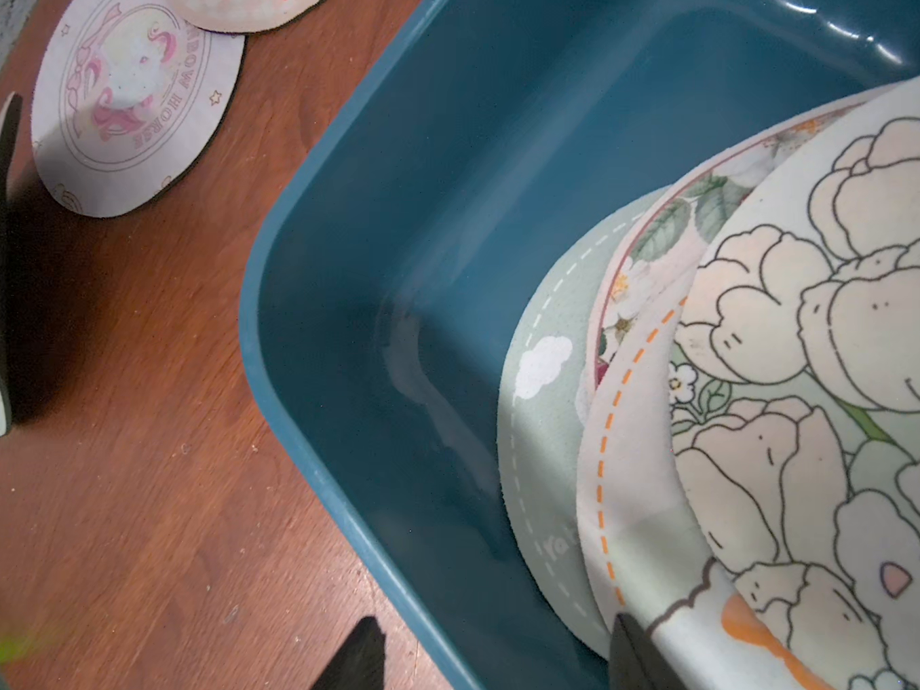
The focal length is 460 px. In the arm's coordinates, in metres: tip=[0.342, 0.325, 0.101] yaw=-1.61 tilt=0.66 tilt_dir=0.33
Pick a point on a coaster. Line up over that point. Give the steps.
Coaster: pixel (138, 75)
Where the gripper would land: (558, 564)
Gap right in the picture ≈ -0.242 m
Gap up in the picture ≈ 0.240 m
Picture right, in the arm's axes = (cos(yaw), sin(yaw)) = (cos(-1.61), sin(-1.61)) = (-0.039, -0.999)
Picture up, in the arm's axes = (-sin(yaw), cos(yaw)) = (0.999, -0.039)
Move = gap right × picture right + gap up × picture up = -0.242 × (-0.039, -0.999) + 0.240 × (0.999, -0.039) = (0.249, 0.232) m
New position = tip + move = (0.342, 0.325) + (0.249, 0.232) = (0.591, 0.557) m
Length of the move = √(0.249² + 0.232²) = 0.340 m
Lined up already (within 0.02 m)? 0.340 ≥ 0.02, so no
